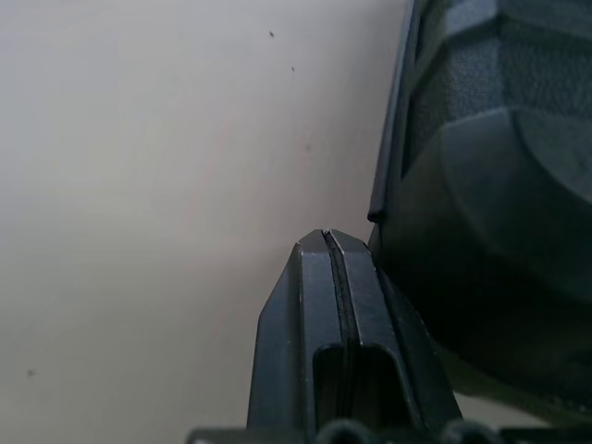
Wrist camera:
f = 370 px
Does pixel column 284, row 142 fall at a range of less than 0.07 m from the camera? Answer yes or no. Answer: no
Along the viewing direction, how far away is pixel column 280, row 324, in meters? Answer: Depth: 0.064 m.
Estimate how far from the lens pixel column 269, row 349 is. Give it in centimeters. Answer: I'd estimate 6.0 cm.
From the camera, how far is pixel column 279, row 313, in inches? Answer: 2.6 in or so.
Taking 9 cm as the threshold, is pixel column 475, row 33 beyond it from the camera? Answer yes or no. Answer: no
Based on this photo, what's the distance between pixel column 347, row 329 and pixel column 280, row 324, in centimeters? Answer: About 1.1 cm.
